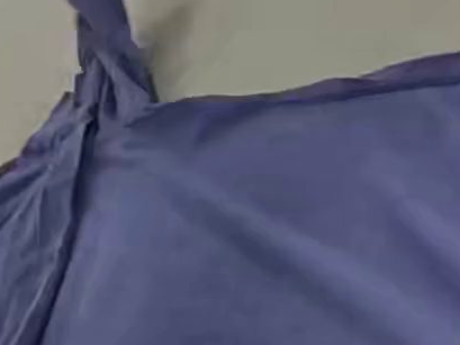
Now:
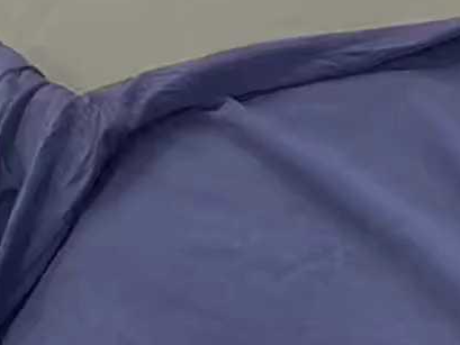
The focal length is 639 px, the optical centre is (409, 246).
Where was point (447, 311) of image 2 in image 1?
out of view
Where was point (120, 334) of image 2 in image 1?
out of view
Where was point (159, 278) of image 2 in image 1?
out of view
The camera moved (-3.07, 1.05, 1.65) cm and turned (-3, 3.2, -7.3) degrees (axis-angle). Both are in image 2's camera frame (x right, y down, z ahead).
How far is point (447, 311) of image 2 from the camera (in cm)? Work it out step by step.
In image 1: out of view, so can't triangulate
Estimated depth ≈ 20.5 cm
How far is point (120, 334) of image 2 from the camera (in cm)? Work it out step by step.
In image 1: out of view, so can't triangulate
Estimated depth ≈ 23.5 cm
